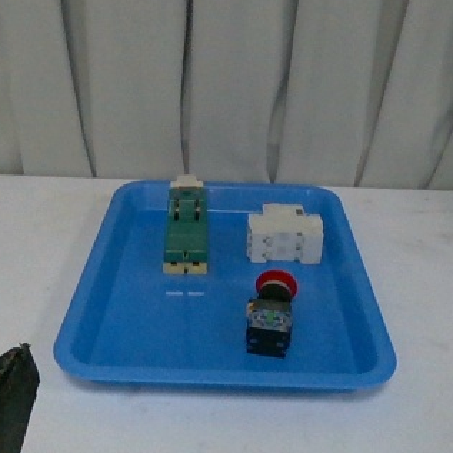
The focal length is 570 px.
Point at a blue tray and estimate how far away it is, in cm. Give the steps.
Location: (142, 325)
Opposite edges: (79, 281), (371, 289)
Span in pixels = sqrt((371 - 79)^2 + (289 - 281)^2) = 292 px
Actual span: about 25.7 cm
Depth = focal length * actual span / span in pixels = 570 * 25.7 / 292 = 50.2 cm
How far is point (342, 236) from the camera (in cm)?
58.0
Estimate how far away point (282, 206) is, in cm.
61.9
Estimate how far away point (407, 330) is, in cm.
50.6
